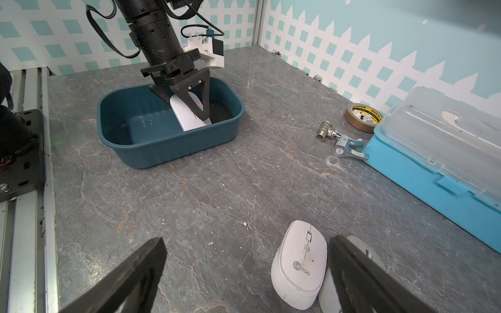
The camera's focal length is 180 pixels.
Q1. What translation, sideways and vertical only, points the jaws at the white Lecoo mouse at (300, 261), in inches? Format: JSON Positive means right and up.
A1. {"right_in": 2.5, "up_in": -4.8}

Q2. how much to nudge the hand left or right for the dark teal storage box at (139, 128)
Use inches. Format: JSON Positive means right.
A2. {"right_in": -9.0}

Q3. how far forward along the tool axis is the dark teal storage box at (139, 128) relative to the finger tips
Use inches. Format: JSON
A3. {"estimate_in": 11.2}

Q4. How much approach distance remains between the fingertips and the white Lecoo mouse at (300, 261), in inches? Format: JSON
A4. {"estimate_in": 2.9}

